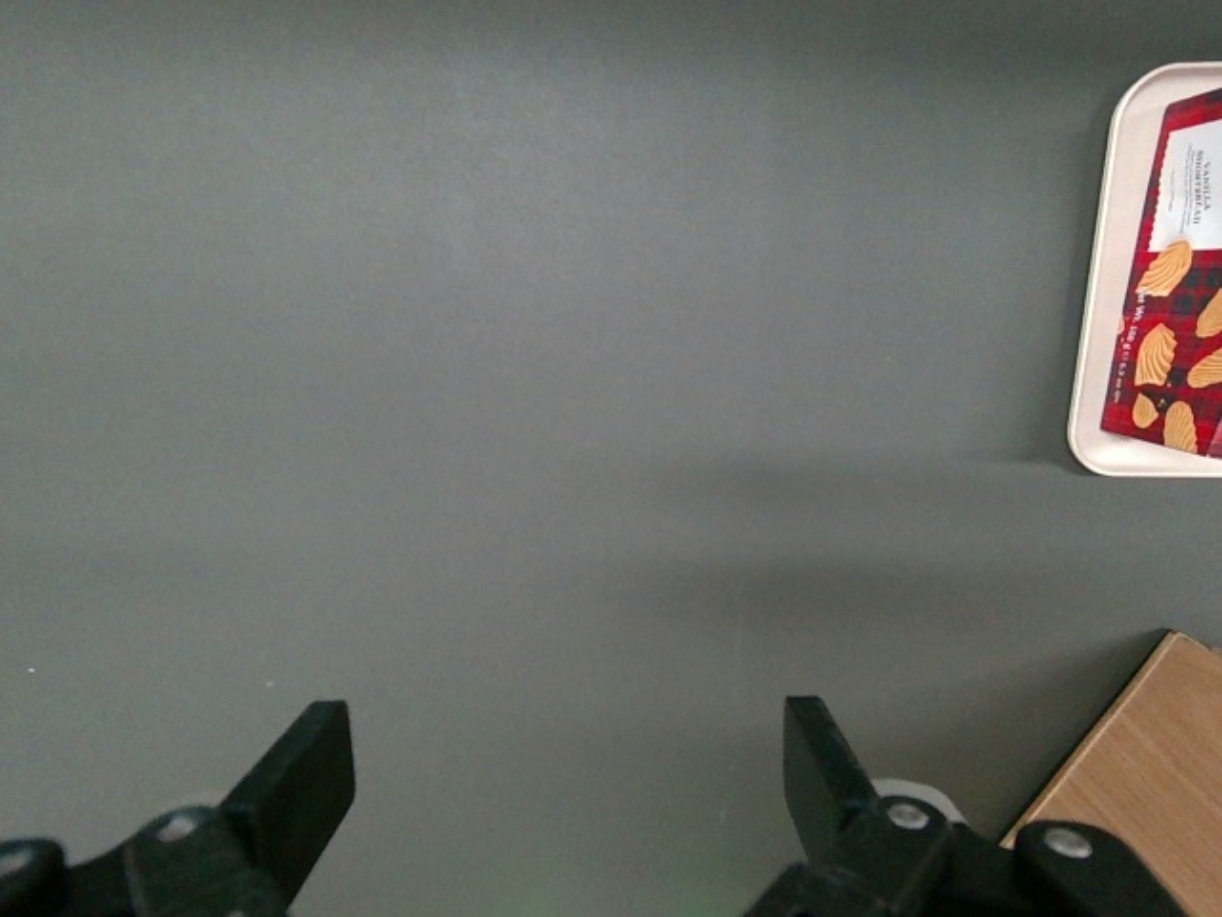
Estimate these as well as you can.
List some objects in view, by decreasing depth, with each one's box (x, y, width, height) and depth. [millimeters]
1. brown wooden box: [1004, 632, 218, 285]; 514 mm
2. white tray: [1067, 61, 155, 417]; 477 mm
3. red cookie box: [1102, 90, 120, 368]; 465 mm

